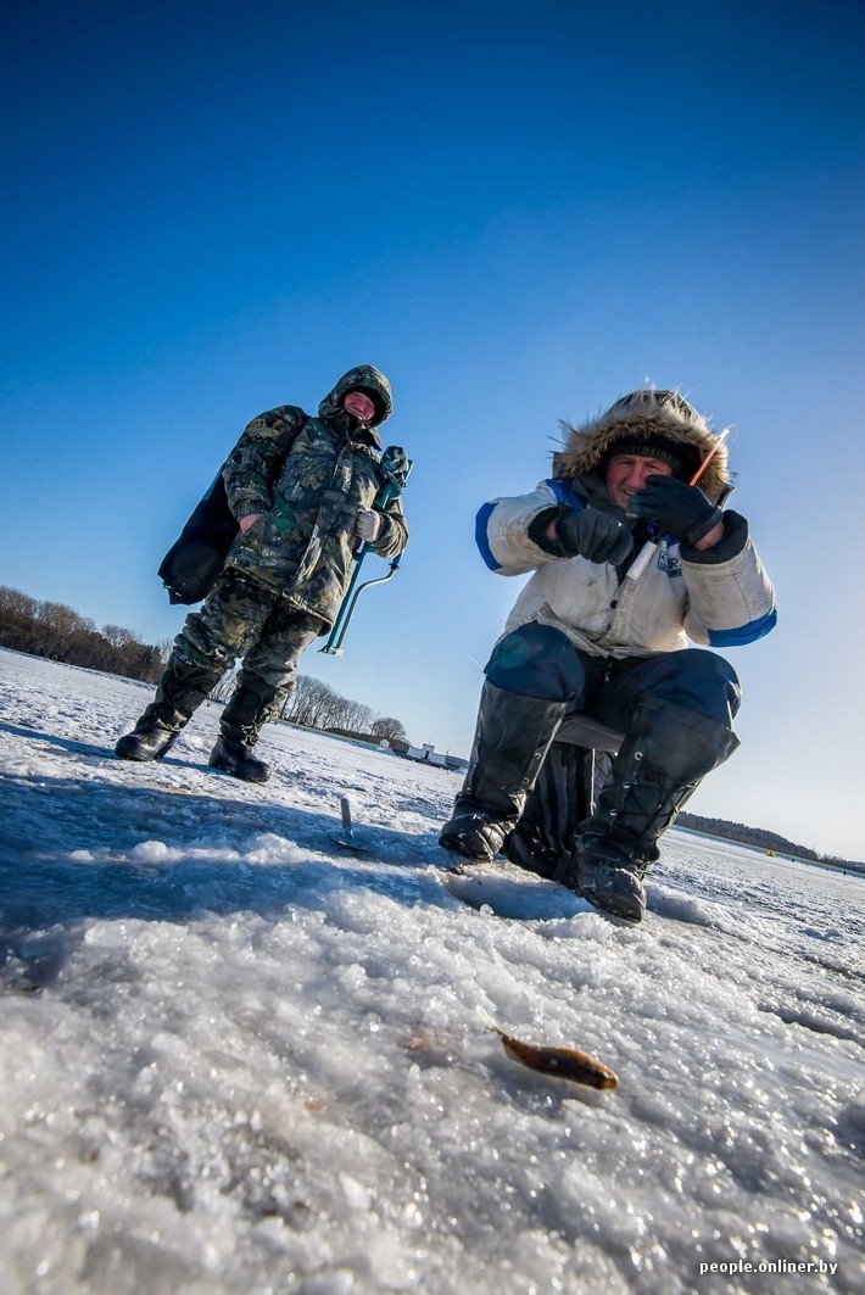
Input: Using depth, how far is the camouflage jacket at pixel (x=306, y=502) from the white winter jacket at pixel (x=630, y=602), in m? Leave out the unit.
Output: 1.24
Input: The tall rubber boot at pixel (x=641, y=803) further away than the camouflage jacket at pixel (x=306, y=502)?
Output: no
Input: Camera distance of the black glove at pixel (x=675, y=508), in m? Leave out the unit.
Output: 1.63
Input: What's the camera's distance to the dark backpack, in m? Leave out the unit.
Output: 2.44
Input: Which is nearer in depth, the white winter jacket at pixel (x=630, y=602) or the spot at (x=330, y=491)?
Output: white winter jacket at pixel (x=630, y=602)
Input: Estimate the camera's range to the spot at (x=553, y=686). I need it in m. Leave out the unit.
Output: 1.66
